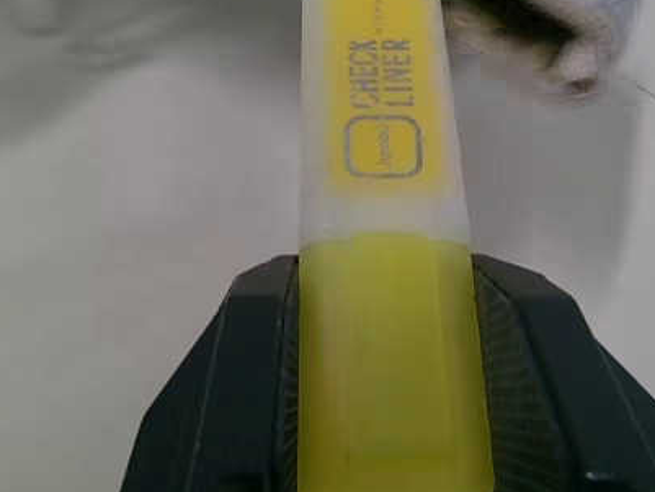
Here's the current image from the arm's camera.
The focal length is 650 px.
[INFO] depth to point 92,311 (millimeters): 136
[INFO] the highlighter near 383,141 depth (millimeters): 101
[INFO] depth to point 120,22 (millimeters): 202
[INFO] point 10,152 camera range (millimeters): 162
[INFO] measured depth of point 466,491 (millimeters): 77
